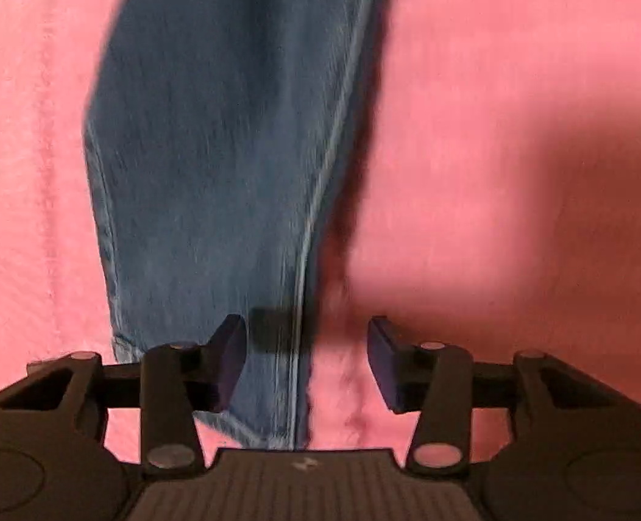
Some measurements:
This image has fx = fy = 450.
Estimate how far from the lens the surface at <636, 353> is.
9.7 cm
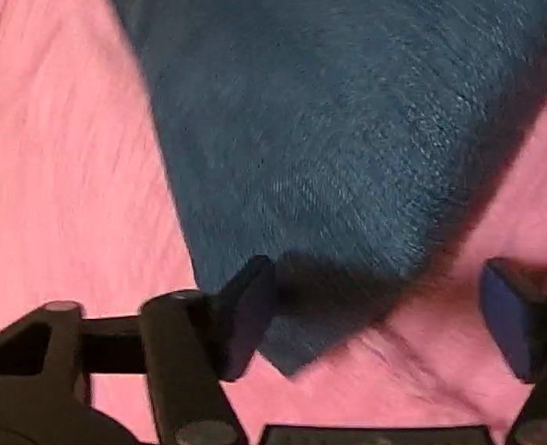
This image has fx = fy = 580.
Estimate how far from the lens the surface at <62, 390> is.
7.6 cm
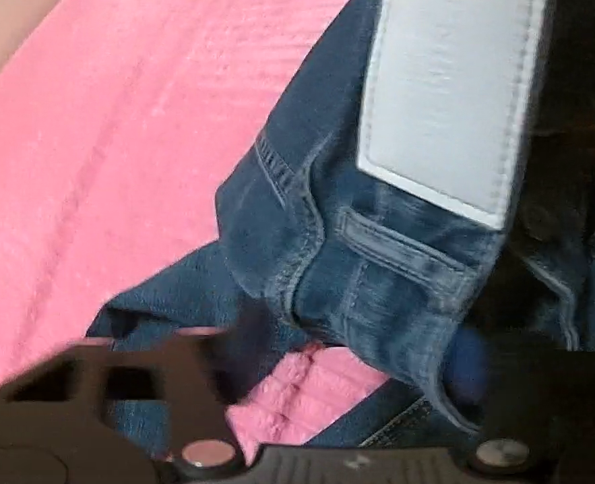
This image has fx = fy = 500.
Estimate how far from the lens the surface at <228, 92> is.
44.1 cm
